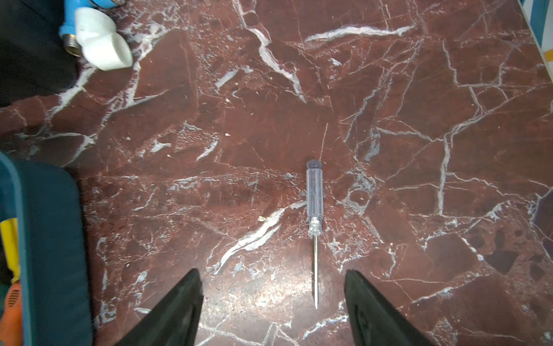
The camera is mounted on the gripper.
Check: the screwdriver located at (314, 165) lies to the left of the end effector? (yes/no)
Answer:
no
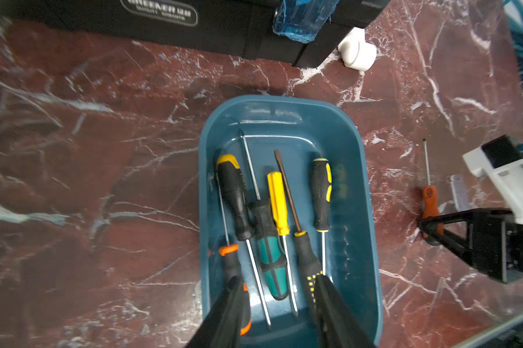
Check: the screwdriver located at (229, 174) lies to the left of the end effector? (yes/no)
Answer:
yes
